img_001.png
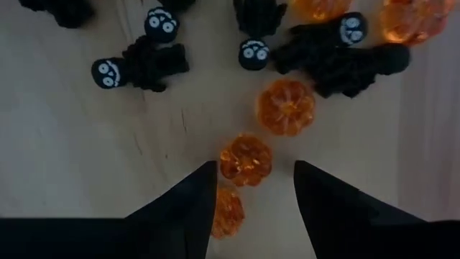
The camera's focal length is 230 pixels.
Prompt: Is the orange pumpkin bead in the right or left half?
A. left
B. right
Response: B

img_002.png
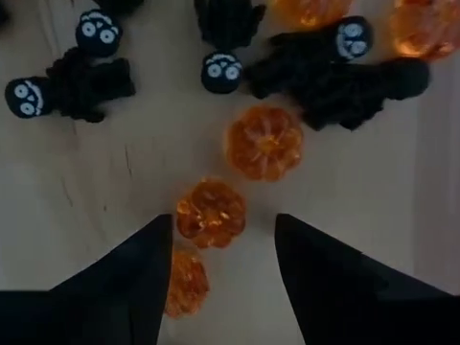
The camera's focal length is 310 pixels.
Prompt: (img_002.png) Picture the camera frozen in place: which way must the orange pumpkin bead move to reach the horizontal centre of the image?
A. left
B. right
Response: A

